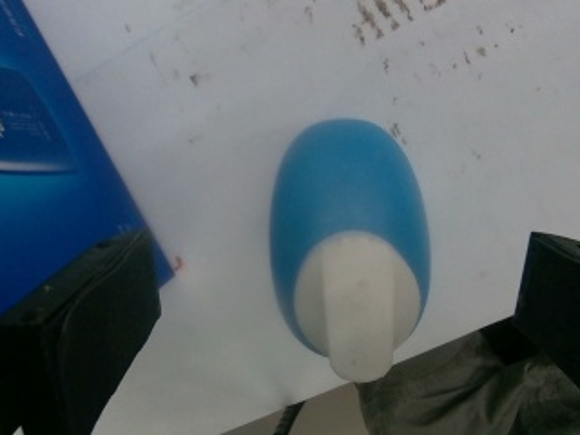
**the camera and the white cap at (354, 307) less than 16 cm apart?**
Yes.

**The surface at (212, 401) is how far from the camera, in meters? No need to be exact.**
0.32

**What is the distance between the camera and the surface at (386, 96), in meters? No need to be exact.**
0.27

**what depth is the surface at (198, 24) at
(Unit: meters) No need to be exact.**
0.27

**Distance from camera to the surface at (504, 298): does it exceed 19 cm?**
Yes.

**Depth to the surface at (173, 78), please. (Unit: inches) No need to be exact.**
11

